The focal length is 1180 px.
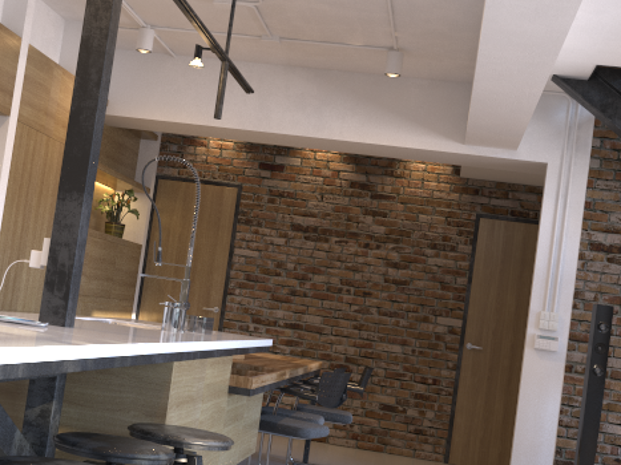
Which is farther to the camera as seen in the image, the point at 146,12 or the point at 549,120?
the point at 549,120

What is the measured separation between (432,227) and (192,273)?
214 cm

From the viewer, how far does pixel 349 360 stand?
10.2 m

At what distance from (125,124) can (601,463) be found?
4.30 meters

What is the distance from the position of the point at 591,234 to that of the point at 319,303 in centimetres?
273

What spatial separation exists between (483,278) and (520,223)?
555 millimetres

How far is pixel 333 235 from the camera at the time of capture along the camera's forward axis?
33.9 ft

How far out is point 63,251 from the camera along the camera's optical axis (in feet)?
13.1

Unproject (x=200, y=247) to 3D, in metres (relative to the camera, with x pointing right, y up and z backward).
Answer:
(-0.98, -0.14, -10.45)

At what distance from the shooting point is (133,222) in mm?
10420

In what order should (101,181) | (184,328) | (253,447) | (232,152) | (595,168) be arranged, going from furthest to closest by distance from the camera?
(232,152)
(101,181)
(595,168)
(253,447)
(184,328)

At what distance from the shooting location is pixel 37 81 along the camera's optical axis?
730cm

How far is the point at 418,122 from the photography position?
8.59m

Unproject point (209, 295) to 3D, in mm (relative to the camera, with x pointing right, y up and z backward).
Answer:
(-895, -559, -10400)

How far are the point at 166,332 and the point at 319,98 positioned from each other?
401 centimetres

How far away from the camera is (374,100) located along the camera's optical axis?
28.3ft

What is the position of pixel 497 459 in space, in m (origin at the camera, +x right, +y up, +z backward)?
(1.54, -1.88, -10.04)

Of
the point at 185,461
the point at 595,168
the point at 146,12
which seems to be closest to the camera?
the point at 185,461

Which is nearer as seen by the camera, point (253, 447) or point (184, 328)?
point (184, 328)

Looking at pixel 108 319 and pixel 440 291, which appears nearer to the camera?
pixel 108 319

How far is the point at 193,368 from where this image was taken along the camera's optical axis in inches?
176

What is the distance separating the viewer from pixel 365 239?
10317mm

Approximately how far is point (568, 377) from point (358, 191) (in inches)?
110
